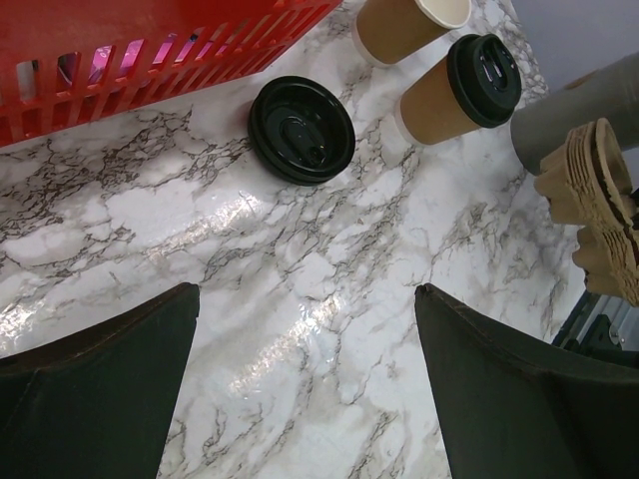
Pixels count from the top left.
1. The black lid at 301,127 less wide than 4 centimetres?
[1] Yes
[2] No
2
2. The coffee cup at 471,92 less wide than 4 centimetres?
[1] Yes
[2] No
2
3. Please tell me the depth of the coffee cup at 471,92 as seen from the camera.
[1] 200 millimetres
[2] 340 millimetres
2
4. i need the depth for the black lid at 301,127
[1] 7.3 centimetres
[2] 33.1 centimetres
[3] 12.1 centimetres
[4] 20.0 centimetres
2
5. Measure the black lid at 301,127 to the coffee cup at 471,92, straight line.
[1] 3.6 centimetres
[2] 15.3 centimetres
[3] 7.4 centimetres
2
